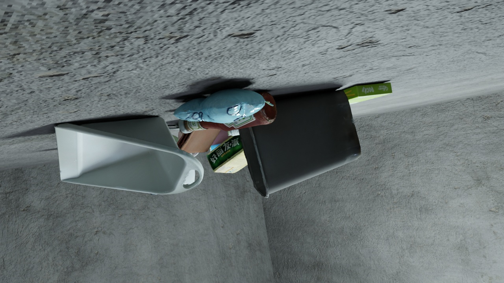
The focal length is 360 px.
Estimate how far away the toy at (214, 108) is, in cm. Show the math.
Endpoints: (178, 118), (259, 93)
Real size: about 13.0 cm
Apparent size = sqrt((259 - 178)^2 + (118 - 93)^2) = 85 px
Distance from the camera = focal length * real size / apparent size = 360 * 13.0 / 85 = 55.1 cm
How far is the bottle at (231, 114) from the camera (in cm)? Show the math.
Endpoints: (177, 118), (275, 101)
Real size: about 18.3 cm
Apparent size = sqrt((275 - 177)^2 + (118 - 101)^2) = 99 px
Distance from the camera = focal length * real size / apparent size = 360 * 18.3 / 99 = 66.5 cm
